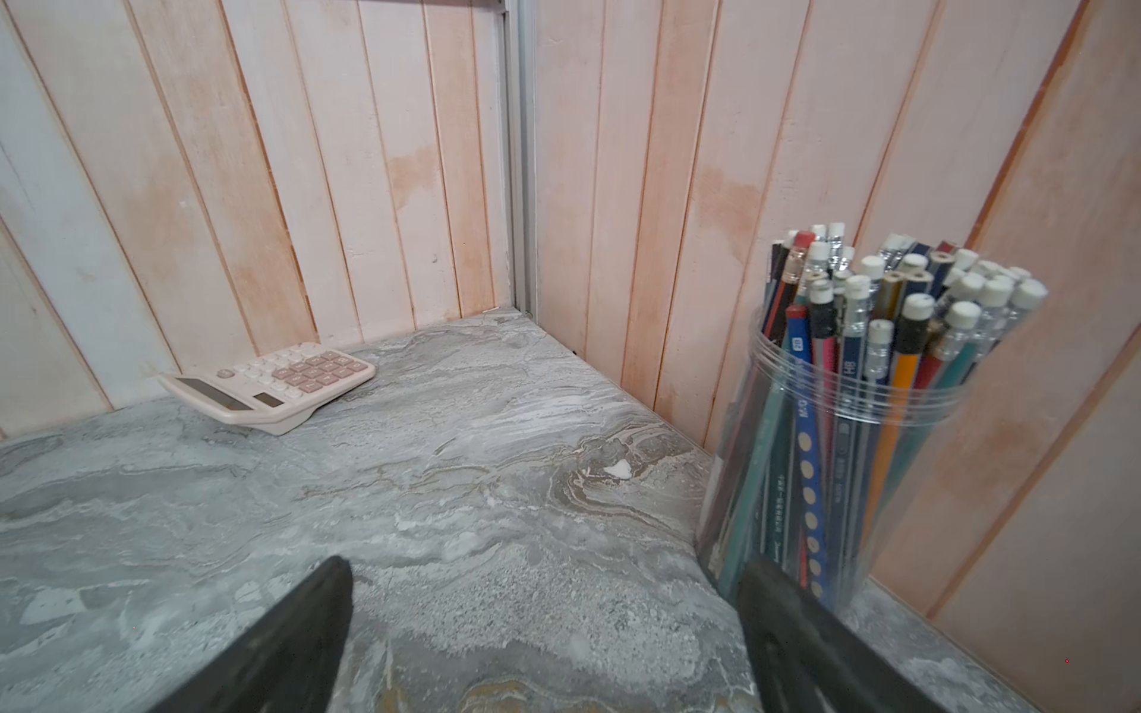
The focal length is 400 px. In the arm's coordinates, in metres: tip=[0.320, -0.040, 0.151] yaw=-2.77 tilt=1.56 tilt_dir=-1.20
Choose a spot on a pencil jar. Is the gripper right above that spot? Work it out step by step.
Pencil jar: at (864, 432)
Spot straight below the gripper: below the image
Error right in the image ~ 0.123 m
Error up in the image ~ 0.067 m
Image right, in the arm's axes = (cos(yaw), sin(yaw)) = (cos(-2.77), sin(-2.77)) = (-0.932, -0.363)
Image up, in the arm's axes = (-sin(yaw), cos(yaw)) = (0.363, -0.932)
Move = error right * image right + error up * image up = 0.123 * (-0.932, -0.363) + 0.067 * (0.363, -0.932) = (-0.090, -0.107) m
Target = tip + move = (0.320, -0.040) + (-0.090, -0.107) = (0.230, -0.147) m
Distance to move = sqrt((-0.090)**2 + (-0.107)**2) = 0.140 m
Lined up (within 0.02 m)? 0.140 >= 0.02, so no
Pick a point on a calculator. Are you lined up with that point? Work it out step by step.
Calculator: at (271, 383)
Spot straight below the gripper: below the image
Error right in the image ~ -0.298 m
Error up in the image ~ 0.288 m
Image right, in the arm's axes = (cos(yaw), sin(yaw)) = (cos(-2.77), sin(-2.77)) = (-0.932, -0.363)
Image up, in the arm's axes = (-sin(yaw), cos(yaw)) = (0.363, -0.932)
Move = error right * image right + error up * image up = -0.298 * (-0.932, -0.363) + 0.288 * (0.363, -0.932) = (0.382, -0.160) m
Target = tip + move = (0.320, -0.040) + (0.382, -0.160) = (0.702, -0.200) m
Distance to move = sqrt(0.382**2 + (-0.160)**2) = 0.414 m
Lined up (within 0.02 m)? 0.414 >= 0.02, so no
